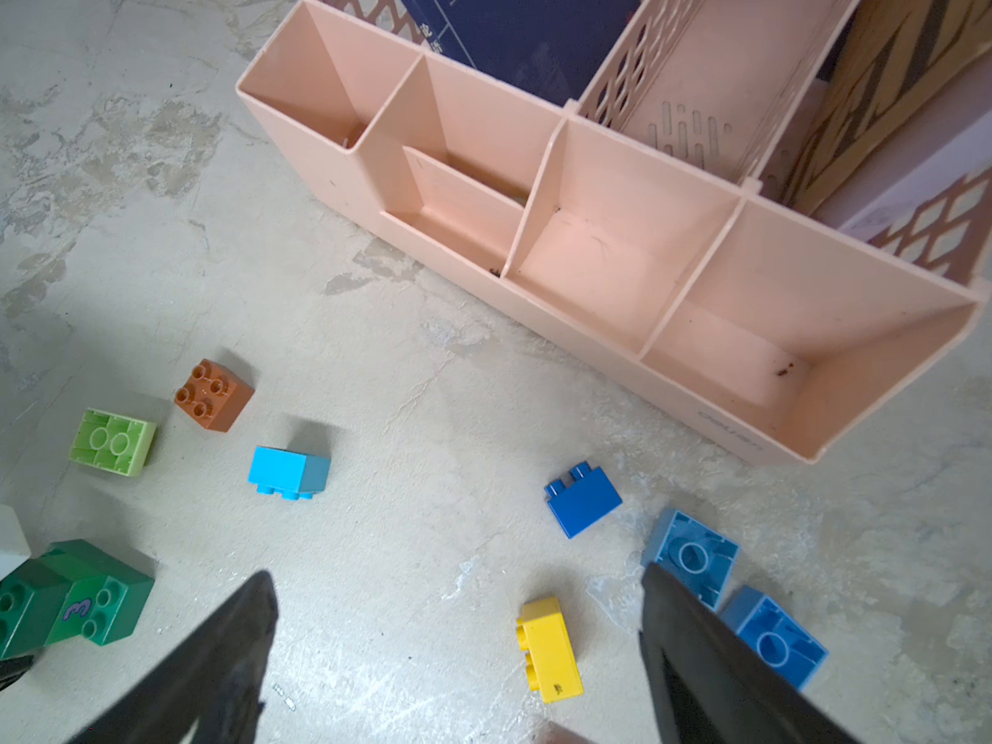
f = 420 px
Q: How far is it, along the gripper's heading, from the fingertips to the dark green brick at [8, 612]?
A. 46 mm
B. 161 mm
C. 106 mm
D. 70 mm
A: D
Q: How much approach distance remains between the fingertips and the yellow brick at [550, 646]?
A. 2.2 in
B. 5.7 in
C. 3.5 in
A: A
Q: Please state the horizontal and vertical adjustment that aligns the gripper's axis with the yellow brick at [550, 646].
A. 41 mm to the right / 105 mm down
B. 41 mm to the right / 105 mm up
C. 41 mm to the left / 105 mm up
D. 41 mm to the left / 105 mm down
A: A
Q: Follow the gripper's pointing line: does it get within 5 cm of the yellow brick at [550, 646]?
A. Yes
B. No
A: B
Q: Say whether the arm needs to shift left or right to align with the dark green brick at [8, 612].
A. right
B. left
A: B
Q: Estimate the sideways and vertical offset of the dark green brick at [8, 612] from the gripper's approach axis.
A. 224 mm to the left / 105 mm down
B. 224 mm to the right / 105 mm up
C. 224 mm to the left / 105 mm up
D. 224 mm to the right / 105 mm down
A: A
